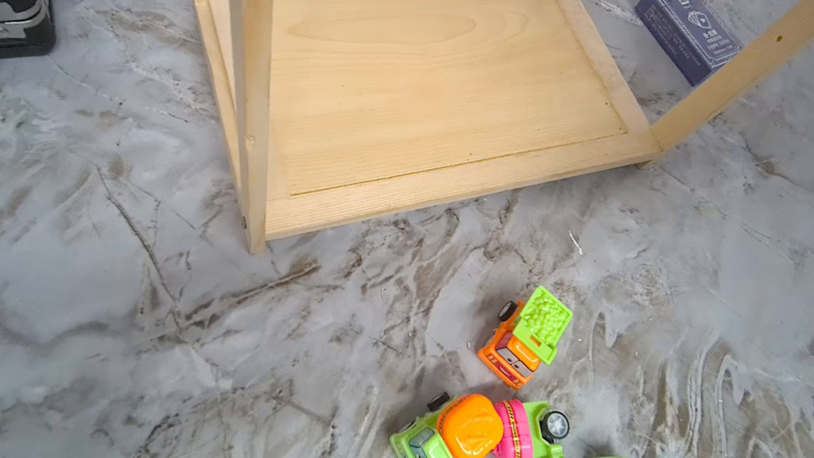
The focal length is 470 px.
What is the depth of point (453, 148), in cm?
30.2
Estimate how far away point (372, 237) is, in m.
0.290
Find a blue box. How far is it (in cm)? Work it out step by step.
Pixel: (684, 23)
Opposite edges: (662, 46), (711, 8)
Size in the image = √((711 − 662)² + (46 − 8)²) = 62 px
Physical size ≈ 5.8 cm
Distance = focal length × physical size / size in the image = 470 × 5.8 / 62 = 44.0 cm
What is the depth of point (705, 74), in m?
0.399
